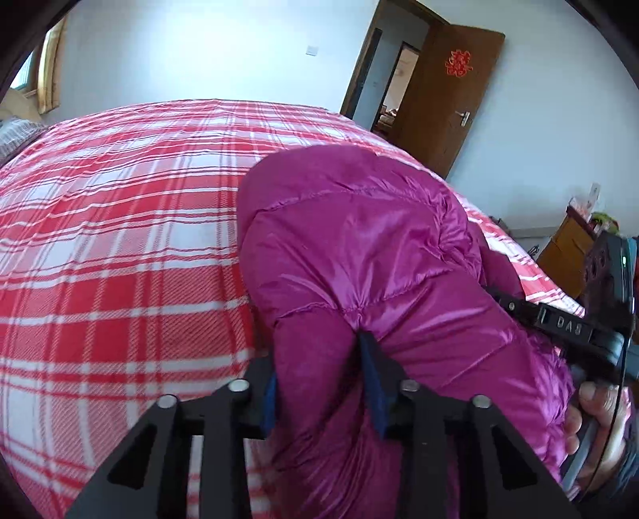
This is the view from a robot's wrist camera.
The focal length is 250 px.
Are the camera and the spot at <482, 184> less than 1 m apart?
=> no
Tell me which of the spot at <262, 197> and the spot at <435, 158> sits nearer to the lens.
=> spot at <262, 197>
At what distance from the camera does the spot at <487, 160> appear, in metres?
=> 1.52
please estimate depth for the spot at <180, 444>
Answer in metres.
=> 0.05
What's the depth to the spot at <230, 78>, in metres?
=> 1.31
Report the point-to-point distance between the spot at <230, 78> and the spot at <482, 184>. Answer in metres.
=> 2.16
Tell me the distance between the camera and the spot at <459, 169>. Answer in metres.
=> 1.78
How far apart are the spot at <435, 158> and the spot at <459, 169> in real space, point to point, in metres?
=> 0.25
